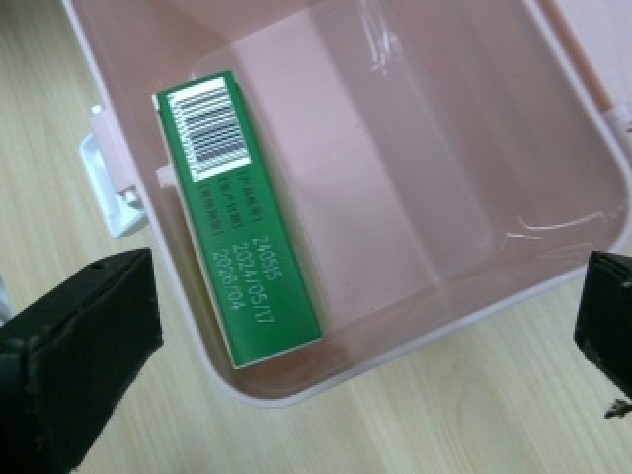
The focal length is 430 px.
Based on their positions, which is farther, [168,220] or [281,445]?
[281,445]

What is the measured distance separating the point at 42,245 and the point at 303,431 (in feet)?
0.705

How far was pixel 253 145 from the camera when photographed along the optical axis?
5.41 inches

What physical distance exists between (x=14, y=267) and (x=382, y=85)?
27.8 cm

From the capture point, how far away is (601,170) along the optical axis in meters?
0.148

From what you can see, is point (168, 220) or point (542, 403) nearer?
point (168, 220)

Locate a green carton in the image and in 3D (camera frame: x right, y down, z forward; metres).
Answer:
(239,224), at (-0.023, -0.004, 0.134)

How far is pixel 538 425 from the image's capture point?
0.826 ft

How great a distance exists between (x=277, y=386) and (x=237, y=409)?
138 millimetres

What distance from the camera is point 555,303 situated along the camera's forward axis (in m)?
0.258

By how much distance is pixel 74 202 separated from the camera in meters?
0.297

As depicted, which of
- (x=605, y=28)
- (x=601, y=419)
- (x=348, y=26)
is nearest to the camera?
(x=605, y=28)

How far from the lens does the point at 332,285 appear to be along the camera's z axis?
271 mm

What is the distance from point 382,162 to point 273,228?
0.160 m

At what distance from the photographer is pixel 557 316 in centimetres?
25.7

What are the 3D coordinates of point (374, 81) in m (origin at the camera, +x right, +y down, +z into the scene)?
(0.039, -0.102, 0.282)

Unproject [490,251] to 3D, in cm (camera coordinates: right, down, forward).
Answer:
(10.7, 0.9, 26.0)

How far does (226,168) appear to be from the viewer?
0.136 meters
